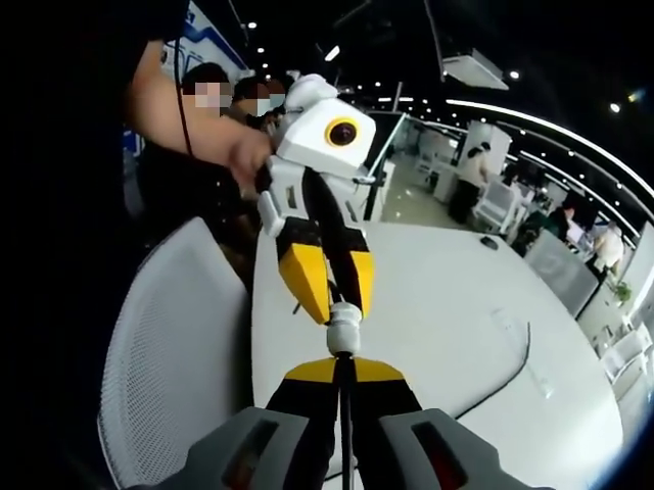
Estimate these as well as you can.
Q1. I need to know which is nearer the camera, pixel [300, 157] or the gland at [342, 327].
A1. The gland at [342, 327]

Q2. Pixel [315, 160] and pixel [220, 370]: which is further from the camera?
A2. Pixel [220, 370]

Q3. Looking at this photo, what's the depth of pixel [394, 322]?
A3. 0.402 m

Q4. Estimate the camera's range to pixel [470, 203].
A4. 2.942 m

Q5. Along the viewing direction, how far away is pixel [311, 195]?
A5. 0.184 m

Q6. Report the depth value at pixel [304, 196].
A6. 0.171 m

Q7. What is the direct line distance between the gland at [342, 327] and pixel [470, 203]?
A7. 3.646 m

